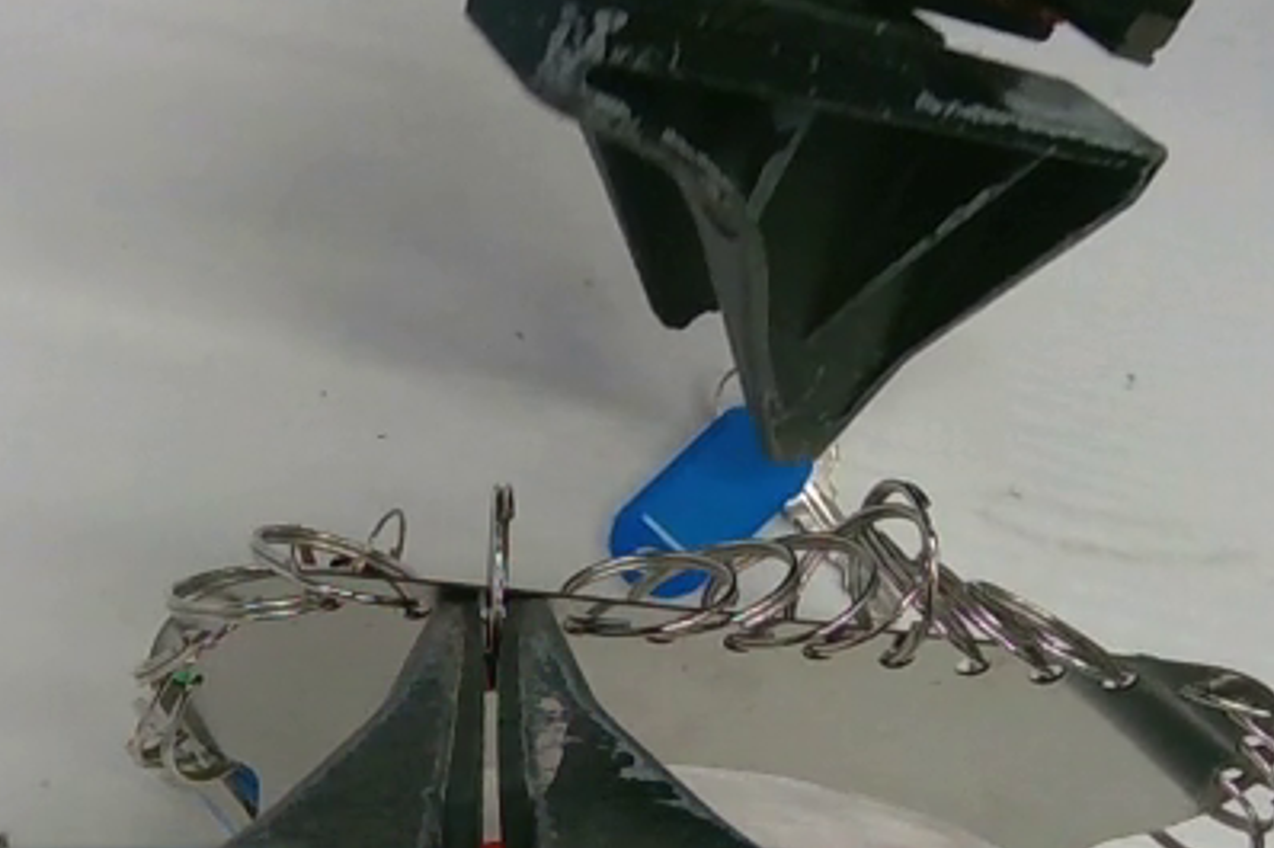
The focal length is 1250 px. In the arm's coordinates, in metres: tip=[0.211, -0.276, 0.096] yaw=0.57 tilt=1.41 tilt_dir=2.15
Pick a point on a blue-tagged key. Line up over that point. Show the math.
Blue-tagged key: pixel (725, 491)
Going straight down, the gripper lands at: (530, 813)
Gap right in the image ≈ 0.040 m
Gap up in the image ≈ 0.061 m
Image right, in the arm's axes = (cos(yaw), sin(yaw)) = (cos(0.57), sin(0.57)) = (0.842, 0.540)
Image up, in the arm's axes = (-sin(yaw), cos(yaw)) = (-0.540, 0.842)
Move = gap right · image right + gap up · image up = 0.040 · (0.842, 0.540) + 0.061 · (-0.540, 0.842) = (0.001, 0.073) m
Goal = tip + move = (0.211, -0.276) + (0.001, 0.073) = (0.212, -0.203) m
Distance to move = √(0.001² + 0.073²) = 0.073 m
Lined up before the move (within 0.02 m)? 0.073 ≥ 0.02, so no
